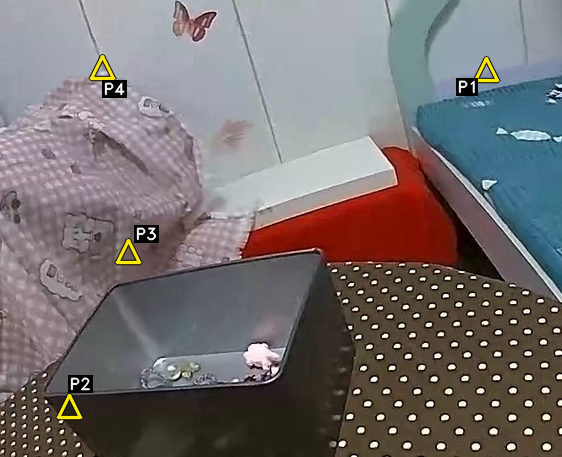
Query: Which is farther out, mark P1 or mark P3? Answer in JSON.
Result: {"result": "mark P1"}
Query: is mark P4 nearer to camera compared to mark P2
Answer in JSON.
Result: {"result": false}
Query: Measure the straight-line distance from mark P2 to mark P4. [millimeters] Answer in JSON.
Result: {"result_mm": 1356}
